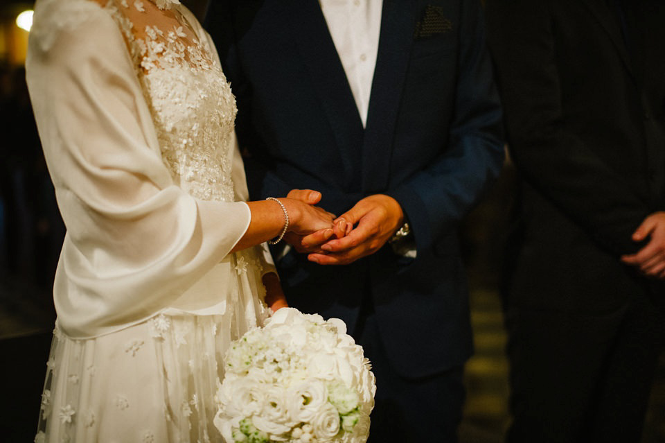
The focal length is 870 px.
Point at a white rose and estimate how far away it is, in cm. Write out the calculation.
Location: (305, 399)
Opposite edges: (291, 419), (321, 381)
Apparent size = √((321 - 291)² + (419 - 381)²) = 48 px
Actual size ≈ 6.7 cm
Distance = focal length · actual size / apparent size = 870 · 6.7 / 48 = 121.4 cm
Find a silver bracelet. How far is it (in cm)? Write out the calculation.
Location: (285, 222)
Opposite edges: (278, 242), (280, 202)
Apparent size = √((280 - 278)² + (242 - 202)²) = 40 px
Actual size ≈ 6.7 cm
Distance = focal length · actual size / apparent size = 870 · 6.7 / 40 = 145.7 cm
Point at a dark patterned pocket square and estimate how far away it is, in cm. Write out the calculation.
Location: (432, 23)
Opposite edges: (413, 35), (444, 16)
Apparent size = √((444 - 413)² + (35 - 16)²) = 36 px
Actual size ≈ 6.6 cm
Distance = focal length · actual size / apparent size = 870 · 6.6 / 36 = 159.5 cm
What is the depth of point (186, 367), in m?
1.347
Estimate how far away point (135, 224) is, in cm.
126.9
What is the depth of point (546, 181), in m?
1.848
